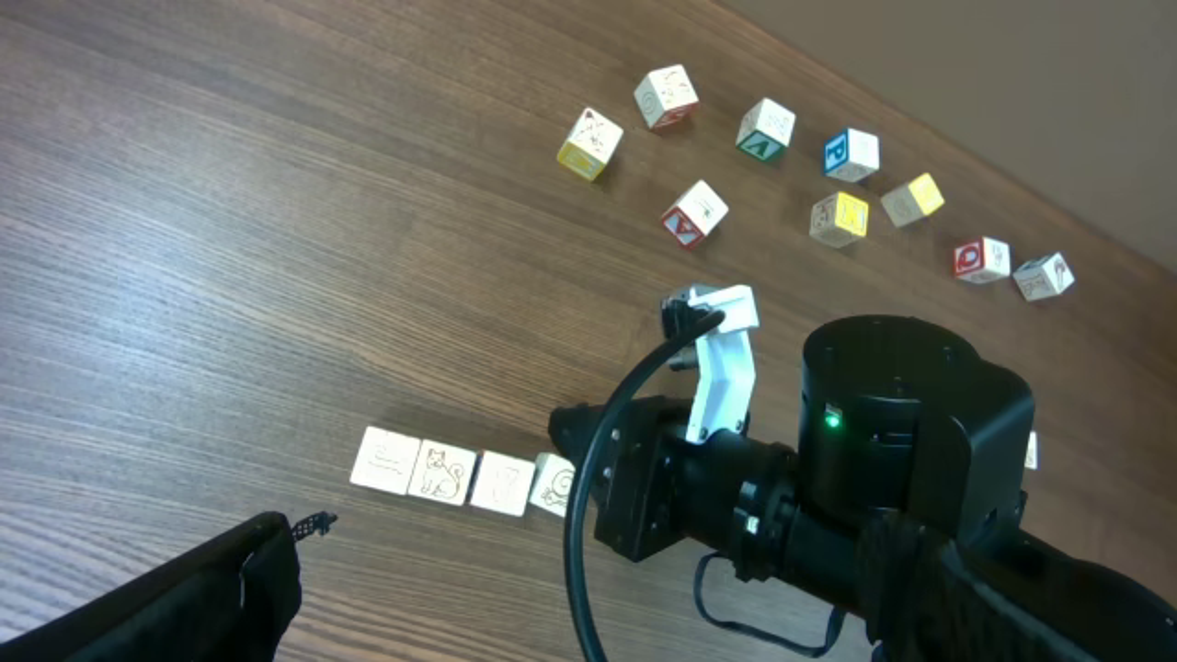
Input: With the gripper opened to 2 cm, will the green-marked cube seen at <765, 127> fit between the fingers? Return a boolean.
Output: False
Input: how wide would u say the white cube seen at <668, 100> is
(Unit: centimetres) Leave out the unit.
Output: 4.0
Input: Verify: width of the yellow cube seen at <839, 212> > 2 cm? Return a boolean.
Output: True
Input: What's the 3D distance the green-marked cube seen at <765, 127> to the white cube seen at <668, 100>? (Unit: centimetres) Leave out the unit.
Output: 8.1
